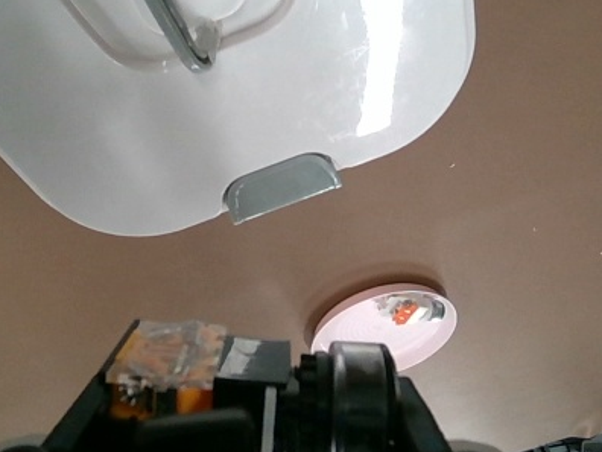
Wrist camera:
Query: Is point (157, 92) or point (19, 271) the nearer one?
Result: point (157, 92)
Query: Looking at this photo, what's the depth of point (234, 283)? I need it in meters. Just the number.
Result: 0.625
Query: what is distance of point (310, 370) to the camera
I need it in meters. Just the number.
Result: 0.140
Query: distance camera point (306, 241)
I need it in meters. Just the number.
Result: 0.599
